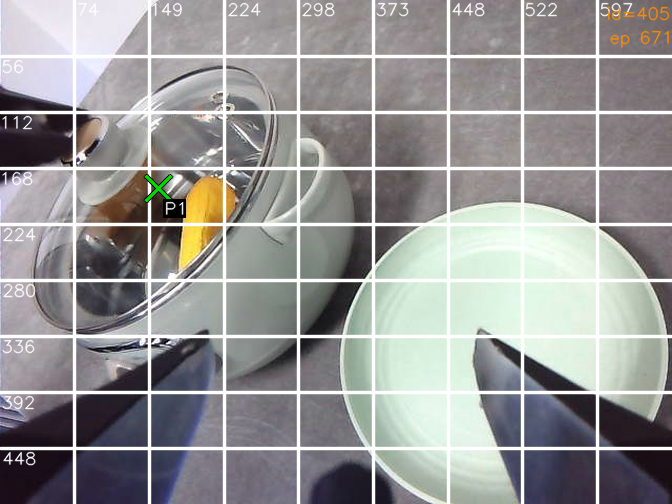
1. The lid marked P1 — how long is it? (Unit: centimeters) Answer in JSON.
{"result_cm": 23.3}
